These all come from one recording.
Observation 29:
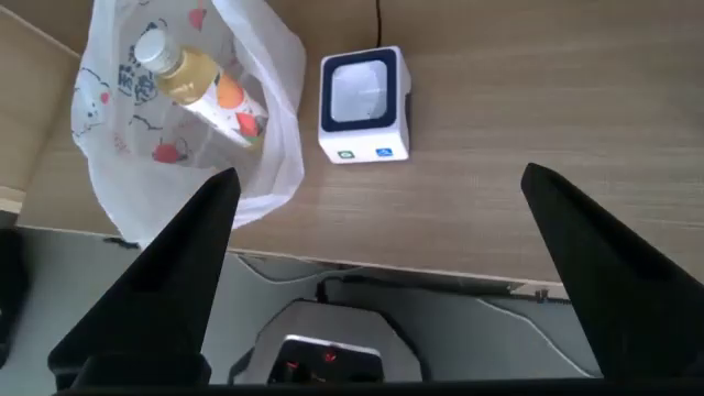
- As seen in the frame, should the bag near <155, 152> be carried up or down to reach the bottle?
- Up.
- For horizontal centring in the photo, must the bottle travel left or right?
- Right.
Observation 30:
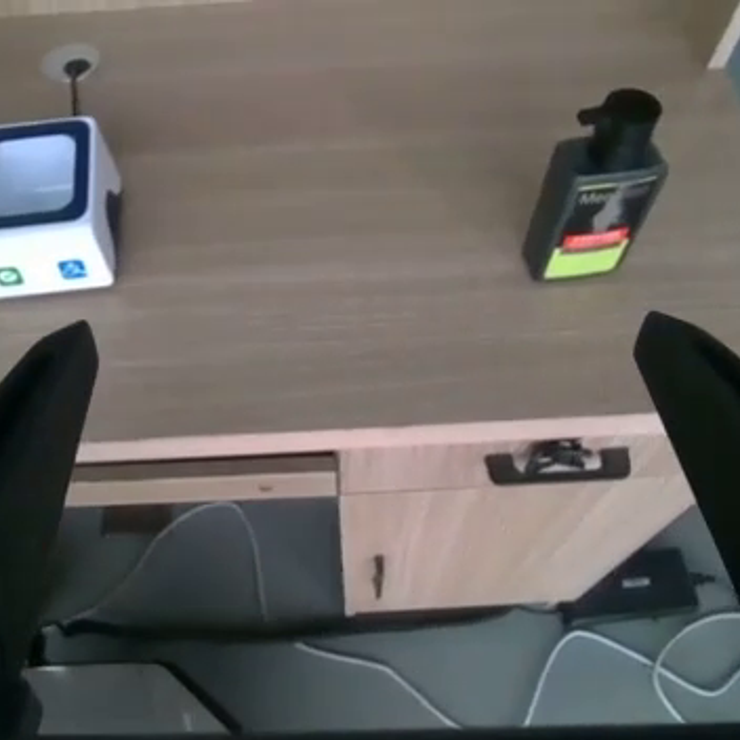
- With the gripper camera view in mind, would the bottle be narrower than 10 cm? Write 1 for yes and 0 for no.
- 1
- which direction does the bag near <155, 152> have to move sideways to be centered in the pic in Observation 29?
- Right.
